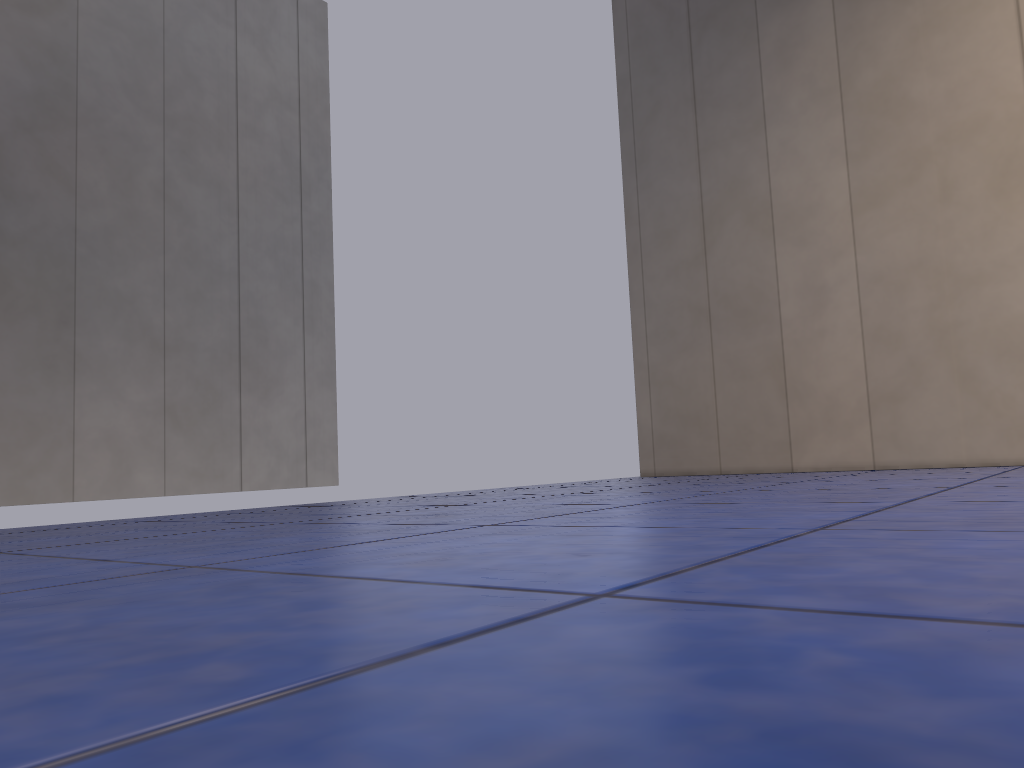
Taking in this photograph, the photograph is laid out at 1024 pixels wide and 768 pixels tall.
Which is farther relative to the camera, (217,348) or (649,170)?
(217,348)

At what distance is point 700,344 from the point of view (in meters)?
3.429

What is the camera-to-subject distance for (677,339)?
349.4cm

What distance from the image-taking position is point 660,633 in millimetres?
384

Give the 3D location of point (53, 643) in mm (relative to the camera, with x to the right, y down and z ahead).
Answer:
(-242, 137, 426)

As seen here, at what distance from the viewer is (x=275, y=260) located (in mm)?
4800

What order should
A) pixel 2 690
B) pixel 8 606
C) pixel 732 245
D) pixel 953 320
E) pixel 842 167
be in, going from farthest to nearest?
1. pixel 732 245
2. pixel 842 167
3. pixel 953 320
4. pixel 8 606
5. pixel 2 690

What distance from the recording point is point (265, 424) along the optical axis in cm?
463.3

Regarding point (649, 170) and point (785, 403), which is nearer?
point (785, 403)

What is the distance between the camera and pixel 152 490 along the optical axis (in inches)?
159.77

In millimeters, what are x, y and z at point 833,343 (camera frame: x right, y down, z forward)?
(1237, -156, 3100)

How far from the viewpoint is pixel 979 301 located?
2.811m

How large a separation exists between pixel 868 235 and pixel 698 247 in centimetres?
68.6

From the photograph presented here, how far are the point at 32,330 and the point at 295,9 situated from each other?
8.842 ft

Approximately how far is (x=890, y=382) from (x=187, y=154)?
369.2cm

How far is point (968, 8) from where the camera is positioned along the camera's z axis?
2.880 meters

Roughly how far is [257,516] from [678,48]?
288.2 cm

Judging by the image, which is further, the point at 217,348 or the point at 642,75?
the point at 217,348

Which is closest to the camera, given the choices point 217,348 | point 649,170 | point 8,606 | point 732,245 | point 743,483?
point 8,606

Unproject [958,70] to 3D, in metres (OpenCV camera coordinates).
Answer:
(1.601, -1.124, 2.888)

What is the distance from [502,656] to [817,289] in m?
3.080

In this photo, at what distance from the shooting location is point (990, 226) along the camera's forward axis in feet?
9.194

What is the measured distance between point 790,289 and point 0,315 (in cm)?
340.2
